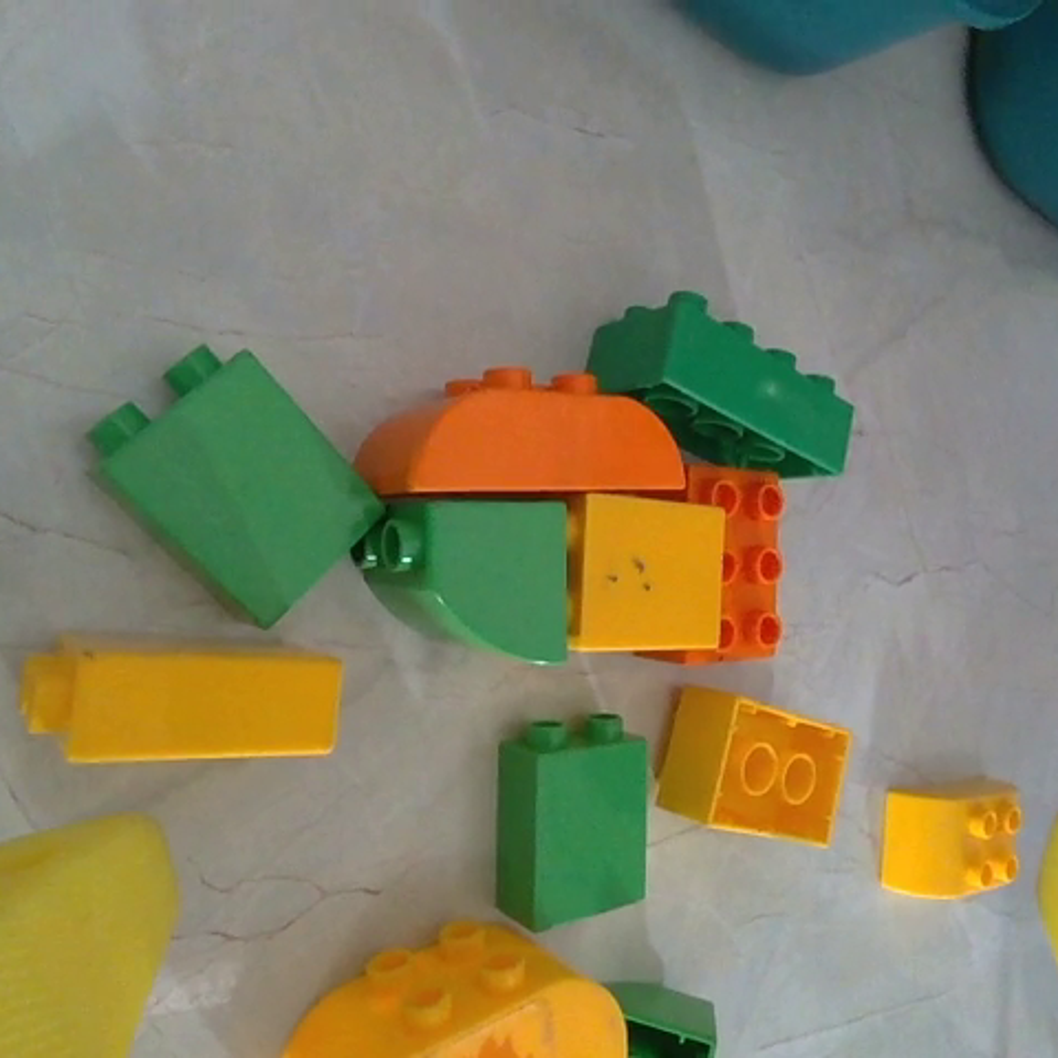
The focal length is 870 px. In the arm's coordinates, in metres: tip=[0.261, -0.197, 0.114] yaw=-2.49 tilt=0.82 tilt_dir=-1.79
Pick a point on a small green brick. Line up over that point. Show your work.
Small green brick: pixel (571, 821)
Where the gripper would land: (288, 732)
Error right in the image ≈ 0.056 m
Error up in the image ≈ -0.024 m
Image right, in the arm's axes = (cos(yaw), sin(yaw)) = (cos(-2.49), sin(-2.49)) = (-0.795, -0.606)
Image up, in the arm's axes = (-sin(yaw), cos(yaw)) = (0.606, -0.795)
Move = error right × image right + error up × image up = 0.056 × (-0.795, -0.606) + (-0.024) × (0.606, -0.795) = (-0.059, -0.015) m
Target = tip + move = (0.261, -0.197) + (-0.059, -0.015) = (0.202, -0.212) m
Distance to move = √((-0.059)² + (-0.015)²) = 0.061 m
Already lined up (within 0.02 m)? 0.061 ≥ 0.02, so no
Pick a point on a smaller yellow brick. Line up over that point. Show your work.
Smaller yellow brick: pixel (948, 840)
Where the gripper would land: (288, 732)
Error right in the image ≈ 0.203 m
Error up in the image ≈ -0.057 m
Image right, in the arm's axes = (cos(yaw), sin(yaw)) = (cos(-2.49), sin(-2.49)) = (-0.795, -0.606)
Image up, in the arm's axes = (-sin(yaw), cos(yaw)) = (0.606, -0.795)
Move = error right × image right + error up × image up = 0.203 × (-0.795, -0.606) + (-0.057) × (0.606, -0.795) = (-0.196, -0.078) m
Target = tip + move = (0.261, -0.197) + (-0.196, -0.078) = (0.065, -0.275) m
Distance to move = √((-0.196)² + (-0.078)²) = 0.211 m
Already lined up (within 0.02 m)? 0.211 ≥ 0.02, so no
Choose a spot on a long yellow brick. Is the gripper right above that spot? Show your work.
Long yellow brick: pixel (181, 699)
Where the gripper would land: (288, 732)
Error right in the image ≈ -0.027 m
Error up in the image ≈ 0.013 m
Image right, in the arm's axes = (cos(yaw), sin(yaw)) = (cos(-2.49), sin(-2.49)) = (-0.795, -0.606)
Image up, in the arm's axes = (-sin(yaw), cos(yaw)) = (0.606, -0.795)
Move = error right × image right + error up × image up = -0.027 × (-0.795, -0.606) + 0.013 × (0.606, -0.795) = (0.029, 0.006) m
Target = tip + move = (0.261, -0.197) + (0.029, 0.006) = (0.290, -0.191) m
Distance to move = √(0.029² + 0.006²) = 0.030 m
Lined up (within 0.02 m)? 0.030 ≥ 0.02, so no
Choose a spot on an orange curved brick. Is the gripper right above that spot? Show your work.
Orange curved brick: pixel (523, 441)
Where the gripper would land: (288, 732)
Error right in the image ≈ 0.031 m
Error up in the image ≈ 0.056 m
Image right, in the arm's axes = (cos(yaw), sin(yaw)) = (cos(-2.49), sin(-2.49)) = (-0.795, -0.606)
Image up, in the arm's axes = (-sin(yaw), cos(yaw)) = (0.606, -0.795)
Move = error right × image right + error up × image up = 0.031 × (-0.795, -0.606) + 0.056 × (0.606, -0.795) = (0.009, -0.063) m
Target = tip + move = (0.261, -0.197) + (0.009, -0.063) = (0.270, -0.260) m
Distance to move = √(0.009² + (-0.063)²) = 0.064 m
Lined up (within 0.02 m)? 0.064 ≥ 0.02, so no
